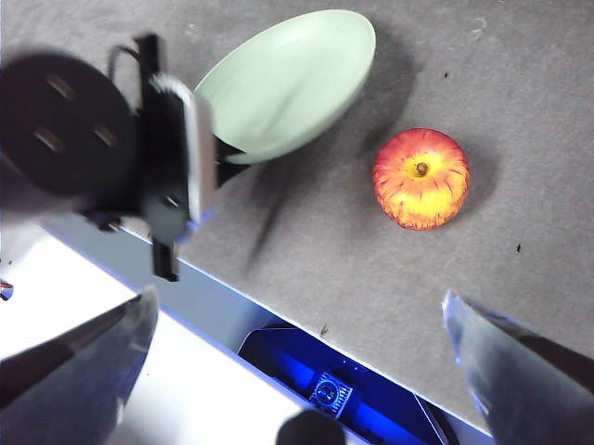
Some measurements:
Would a ruler show the apple as wider than 5.4 inches?
no
